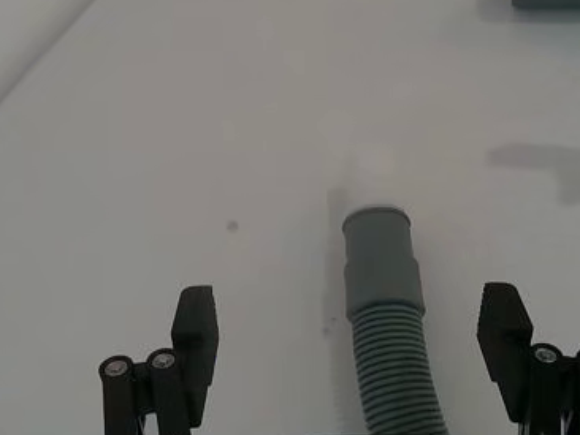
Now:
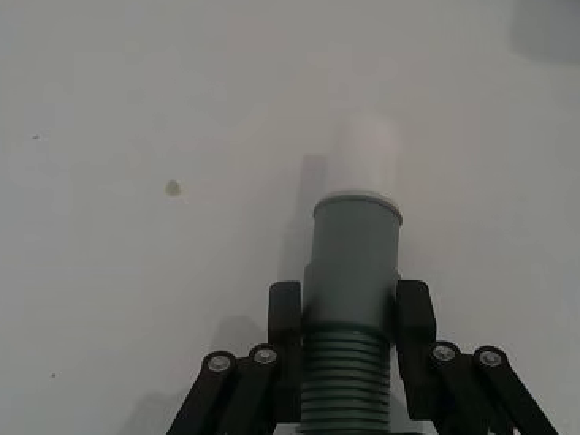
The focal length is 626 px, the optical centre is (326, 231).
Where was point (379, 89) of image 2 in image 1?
[383, 130]
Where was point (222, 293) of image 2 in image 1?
[279, 304]
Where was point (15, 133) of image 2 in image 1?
[104, 208]
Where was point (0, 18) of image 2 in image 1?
[81, 122]
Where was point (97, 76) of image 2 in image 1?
[161, 155]
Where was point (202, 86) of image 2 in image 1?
[243, 149]
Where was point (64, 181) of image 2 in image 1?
[147, 238]
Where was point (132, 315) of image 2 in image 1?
hidden
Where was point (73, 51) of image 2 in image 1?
[140, 138]
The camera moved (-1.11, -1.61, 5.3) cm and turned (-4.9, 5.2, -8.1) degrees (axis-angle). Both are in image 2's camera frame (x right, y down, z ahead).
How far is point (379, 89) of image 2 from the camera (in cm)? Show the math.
Match in image 1: (383, 130)
Lens distortion: small
Corrected for the turn = (383, 130) rotated by (4.9, -5.2, 8.1) degrees = (344, 80)
Disparity in x = 344 - 379 = -35 px
Pixels from centre = 344 - 326 = 18 px
Depth = (focal length * move right - pixels from centre * move ahead) / disparity = (626 * (-1.11) - 18 * 5.3) / (-35) = (-694.86 - 95.4) / (-35) = -790.26 / (-35) = 22.6 cm
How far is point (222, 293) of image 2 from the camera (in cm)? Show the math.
Match in image 1: (279, 304)
Lens distortion: small
Corrected for the turn = (279, 304) rotated by (4.9, -5.2, 8.1) degrees = (216, 239)
Disparity in y = 239 - 293 = -54 px
Pixels from centre = 239 - 231 = 8 px
Depth = (focal length * move down - pixels from centre * move ahead) / disparity = (626 * (-1.61) - 8 * 5.3) / (-54) = (-1007.86 - 42.4) / (-54) = -1050.26 / (-54) = 19.4 cm
